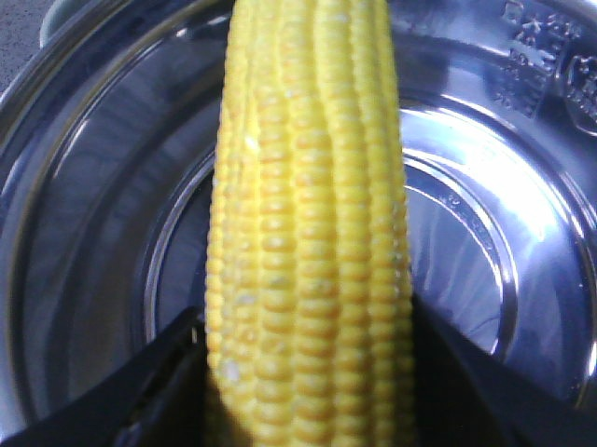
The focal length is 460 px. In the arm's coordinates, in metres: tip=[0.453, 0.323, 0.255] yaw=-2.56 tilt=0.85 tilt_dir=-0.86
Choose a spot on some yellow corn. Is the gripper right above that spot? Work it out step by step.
Yellow corn: pixel (309, 213)
Going straight down, the gripper lands at: (307, 338)
Gap right in the picture: about 0.007 m
Gap up in the picture: about 0.014 m
Picture right, in the arm's axes = (cos(yaw), sin(yaw)) = (cos(-2.56), sin(-2.56)) = (-0.836, -0.549)
Picture up, in the arm's axes = (-sin(yaw), cos(yaw)) = (0.549, -0.836)
Move = gap right * picture right + gap up * picture up = 0.007 * (-0.836, -0.549) + 0.014 * (0.549, -0.836) = (0.002, -0.016) m
Target = tip + move = (0.453, 0.323) + (0.002, -0.016) = (0.455, 0.307) m
Distance to move = sqrt(0.002^2 + (-0.016)^2) = 0.016 m
Lined up (within 0.02 m)? 0.016 < 0.02, so yes
